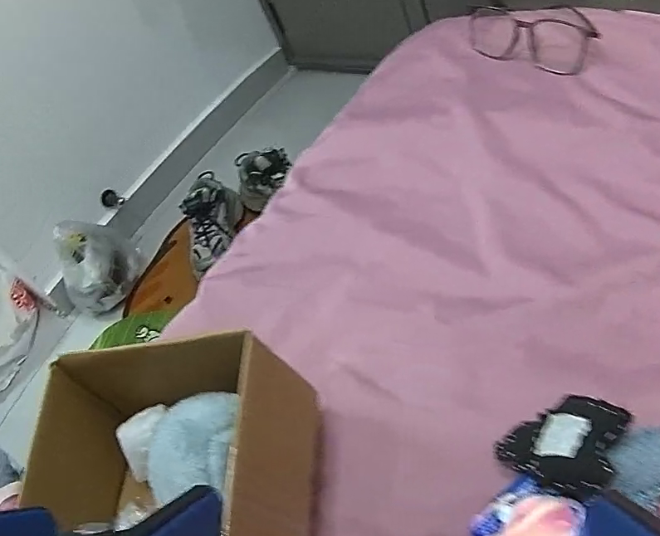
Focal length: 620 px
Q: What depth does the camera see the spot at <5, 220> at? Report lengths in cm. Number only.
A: 125.0
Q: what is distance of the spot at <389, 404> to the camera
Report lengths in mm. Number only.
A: 368
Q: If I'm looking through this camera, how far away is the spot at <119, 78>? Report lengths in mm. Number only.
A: 1357
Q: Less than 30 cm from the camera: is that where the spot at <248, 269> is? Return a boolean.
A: False
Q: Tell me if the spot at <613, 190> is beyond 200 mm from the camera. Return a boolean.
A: True
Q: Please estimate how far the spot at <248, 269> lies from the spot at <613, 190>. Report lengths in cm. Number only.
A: 28.2
